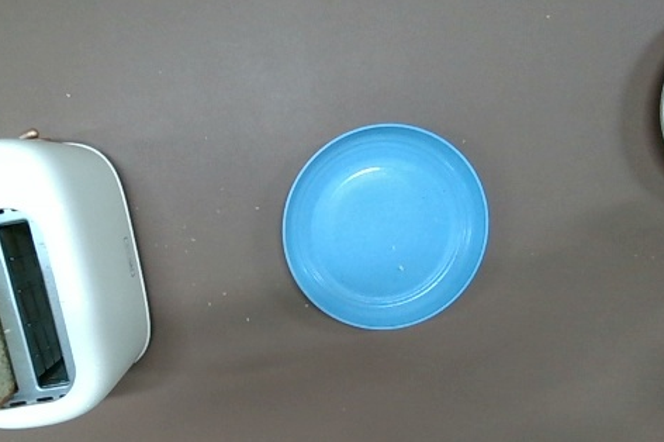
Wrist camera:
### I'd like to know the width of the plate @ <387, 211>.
0.197 m

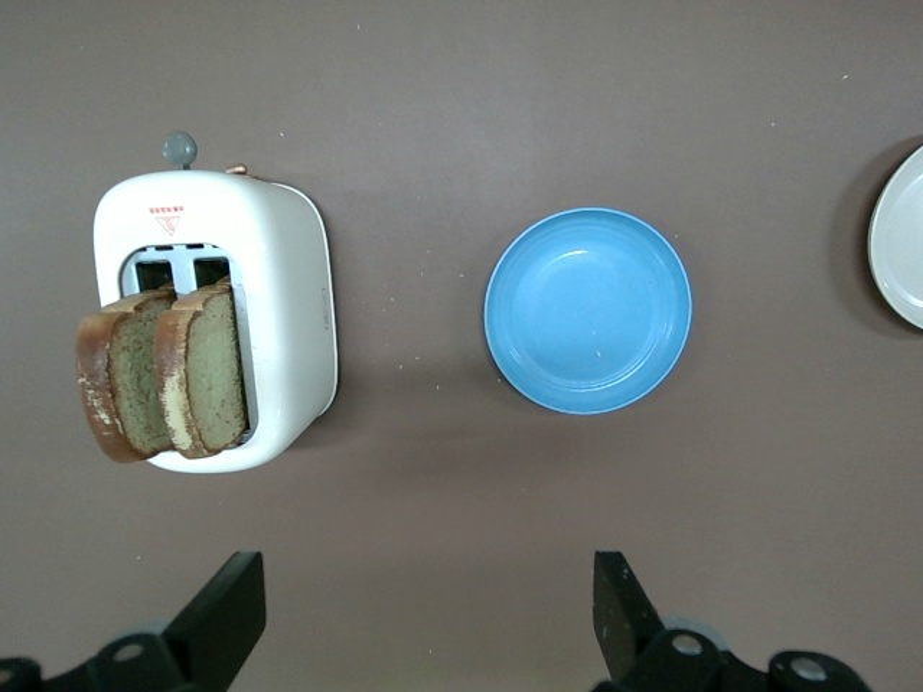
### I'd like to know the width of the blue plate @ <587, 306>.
0.196 m

